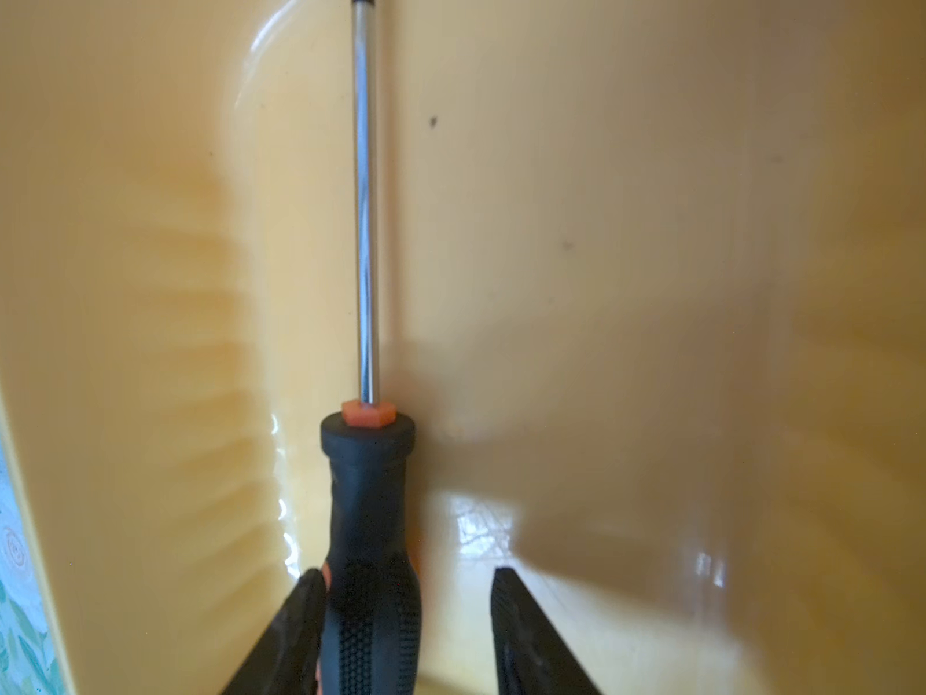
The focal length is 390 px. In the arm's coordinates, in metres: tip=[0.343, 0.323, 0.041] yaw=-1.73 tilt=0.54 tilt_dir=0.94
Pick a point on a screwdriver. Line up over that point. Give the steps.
Screwdriver: at (370, 626)
Spot straight below the gripper: (450, 516)
Gap right in the image ~ -0.007 m
Gap up in the image ~ -0.011 m
Image right, in the arm's axes = (cos(yaw), sin(yaw)) = (cos(-1.73), sin(-1.73)) = (-0.159, -0.987)
Image up, in the arm's axes = (-sin(yaw), cos(yaw)) = (0.987, -0.159)
Move = gap right * image right + gap up * image up = -0.007 * (-0.159, -0.987) + (-0.011) * (0.987, -0.159) = (-0.010, 0.009) m
New position = tip + move = (0.343, 0.323) + (-0.010, 0.009) = (0.333, 0.332) m
Distance to move = sqrt((-0.010)**2 + 0.009**2) = 0.013 m
Lined up before the move (within 0.02 m)? 0.013 < 0.02, so yes
